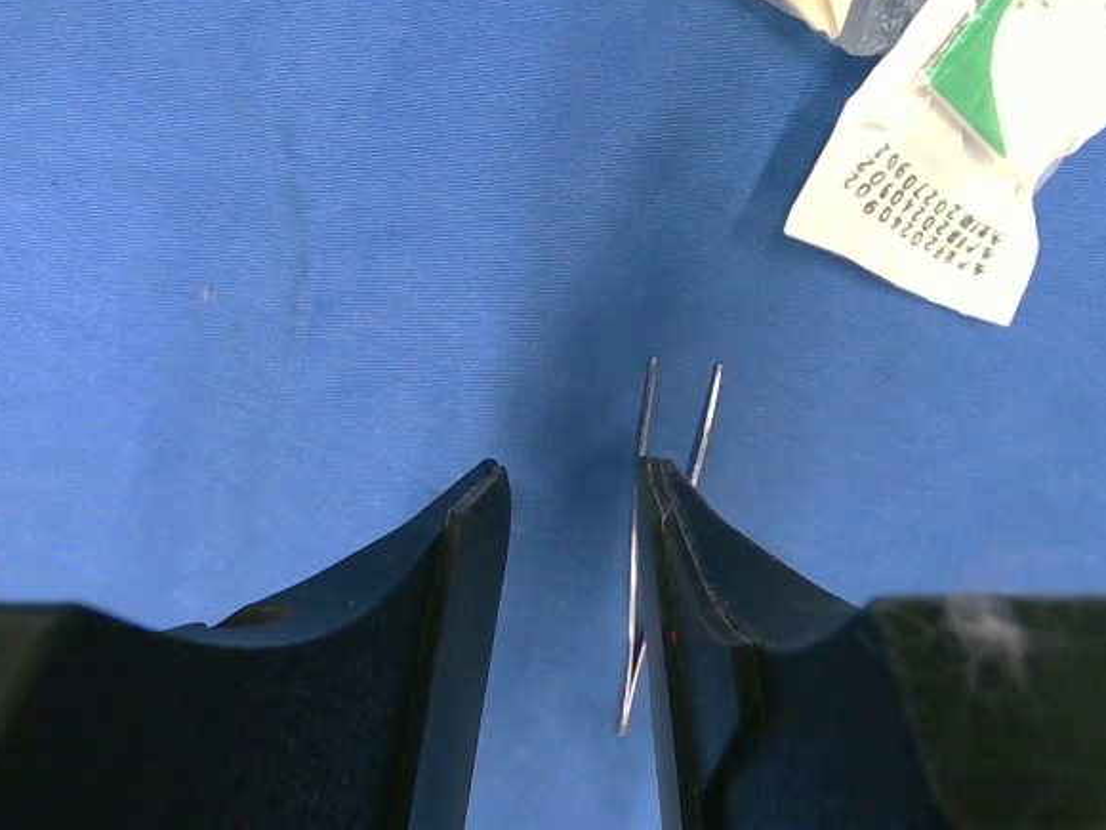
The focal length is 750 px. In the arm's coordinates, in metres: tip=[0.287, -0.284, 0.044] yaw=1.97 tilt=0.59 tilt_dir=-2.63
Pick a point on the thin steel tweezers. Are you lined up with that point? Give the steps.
Thin steel tweezers: pixel (628, 695)
Where the gripper would land: (580, 441)
Offset right in the image ≈ 0.011 m
Offset up in the image ≈ -0.069 m
Image right, in the arm's axes = (cos(yaw), sin(yaw)) = (cos(1.97), sin(1.97)) = (-0.389, 0.921)
Image up, in the arm's axes = (-sin(yaw), cos(yaw)) = (-0.921, -0.389)
Move = offset right × image right + offset up × image up = 0.011 × (-0.389, 0.921) + (-0.069) × (-0.921, -0.389) = (0.059, 0.037) m
Goal = tip + move = (0.287, -0.284) + (0.059, 0.037) = (0.346, -0.247) m
Distance to move = √(0.059² + 0.037²) = 0.070 m
Lined up (within 0.02 m)? 0.070 ≥ 0.02, so no
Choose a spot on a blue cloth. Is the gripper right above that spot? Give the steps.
Blue cloth: pixel (365, 195)
Where the gripper would land: (580, 441)
Offset right in the image ≈ -0.043 m
Offset up in the image ≈ 0.054 m
Image right, in the arm's axes = (cos(yaw), sin(yaw)) = (cos(1.97), sin(1.97)) = (-0.389, 0.921)
Image up, in the arm's axes = (-sin(yaw), cos(yaw)) = (-0.921, -0.389)
Move = offset right × image right + offset up × image up = -0.043 × (-0.389, 0.921) + 0.054 × (-0.921, -0.389) = (-0.033, -0.061) m
Goal = tip + move = (0.287, -0.284) + (-0.033, -0.061) = (0.254, -0.345) m
Distance to move = √((-0.033)² + (-0.061)²) = 0.069 m
Lined up (within 0.02 m)? 0.069 ≥ 0.02, so no
